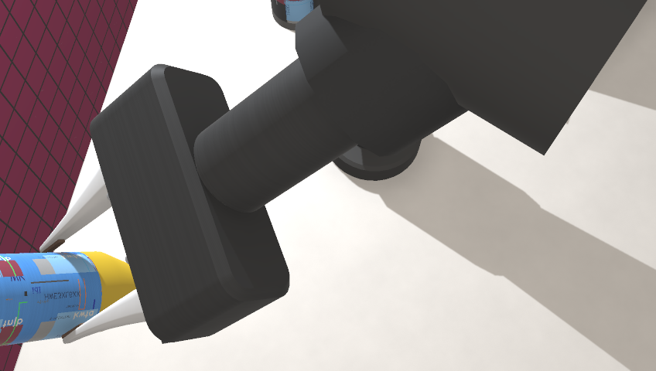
Along the camera's viewing axis, point 595,133 is 867 millimeters out.
Seen from the camera, the bottle @ 56,292 lies at a depth of 374 millimeters.
In the real scene, point 364,172 and the bottle @ 56,292 are separated by 485 millimeters, point to point.
